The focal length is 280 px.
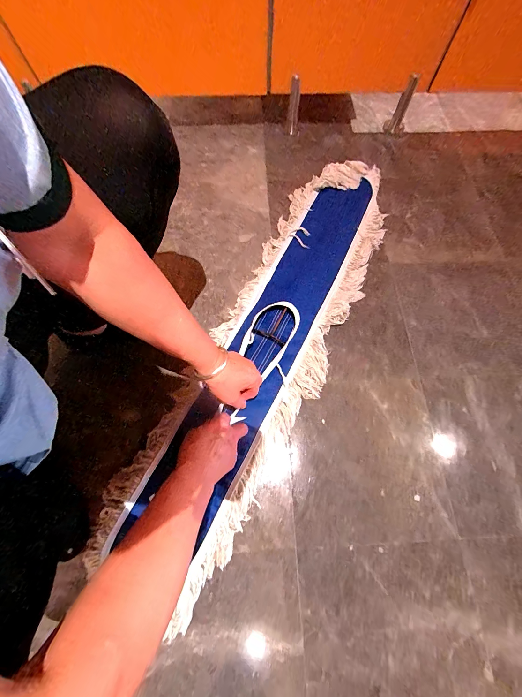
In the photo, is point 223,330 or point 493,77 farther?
point 493,77

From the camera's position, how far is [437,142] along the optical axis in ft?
2.567

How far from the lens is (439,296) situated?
2.146 ft

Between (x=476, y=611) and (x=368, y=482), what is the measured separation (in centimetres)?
24.6

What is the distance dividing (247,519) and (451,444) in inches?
16.72

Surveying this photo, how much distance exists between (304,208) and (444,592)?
83.6 cm

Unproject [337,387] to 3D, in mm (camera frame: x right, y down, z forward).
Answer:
(160, 81, 584)

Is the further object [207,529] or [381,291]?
[381,291]

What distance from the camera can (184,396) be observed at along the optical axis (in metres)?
0.557

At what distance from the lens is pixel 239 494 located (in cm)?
50.4

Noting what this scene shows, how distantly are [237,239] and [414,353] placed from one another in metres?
0.503

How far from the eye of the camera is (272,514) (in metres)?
0.515

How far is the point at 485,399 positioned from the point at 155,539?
0.652 meters

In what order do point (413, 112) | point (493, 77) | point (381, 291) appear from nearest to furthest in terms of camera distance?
1. point (381, 291)
2. point (493, 77)
3. point (413, 112)

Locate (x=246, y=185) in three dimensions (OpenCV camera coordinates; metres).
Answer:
(-0.040, -0.454, 0.774)

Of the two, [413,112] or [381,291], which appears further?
[413,112]

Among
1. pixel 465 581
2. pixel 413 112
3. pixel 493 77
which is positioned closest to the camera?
pixel 465 581

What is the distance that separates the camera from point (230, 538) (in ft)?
1.612

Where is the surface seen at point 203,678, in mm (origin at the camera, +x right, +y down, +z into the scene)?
(-91, 515, 433)

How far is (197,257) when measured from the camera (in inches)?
27.23

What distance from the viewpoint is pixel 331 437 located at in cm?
55.3

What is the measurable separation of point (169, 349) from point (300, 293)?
1.225 feet

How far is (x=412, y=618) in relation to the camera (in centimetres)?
45.9
